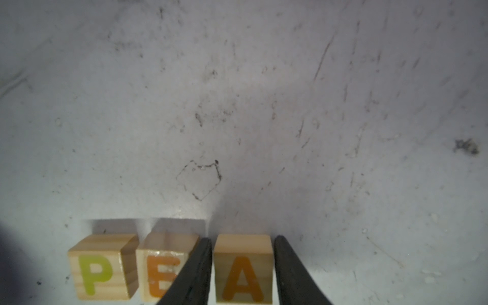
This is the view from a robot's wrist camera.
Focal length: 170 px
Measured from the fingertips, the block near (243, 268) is 11 mm away.
